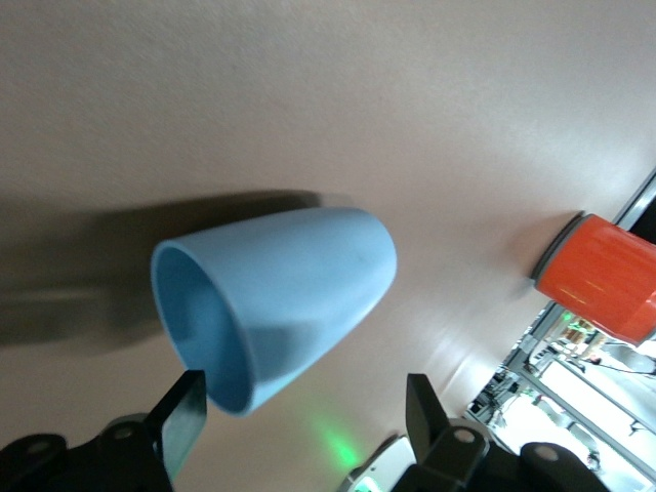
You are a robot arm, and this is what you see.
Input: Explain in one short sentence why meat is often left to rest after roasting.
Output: Resting helps the meat keep its juices when it is sliced.
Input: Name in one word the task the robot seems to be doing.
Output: Grasping
Input: What's the camera's distance to point 286,301?
Output: 14.8 centimetres
Input: I need the actual distance from point 81,230 to the cup located at 298,277, not the on-screen one.
Output: 8.3 centimetres
Input: depth check: point 559,164 beyond the cup located at 298,277? True or false?
Output: true
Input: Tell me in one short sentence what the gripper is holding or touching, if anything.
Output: The gripper doesn't appear to be holding anything.
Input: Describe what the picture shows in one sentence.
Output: A light-blue cup sits on a pale surface near the open black fingers of a gripper, with a glossy red-orange object with a dark rim off to the right and a cluttered, brightly lit area beyond.
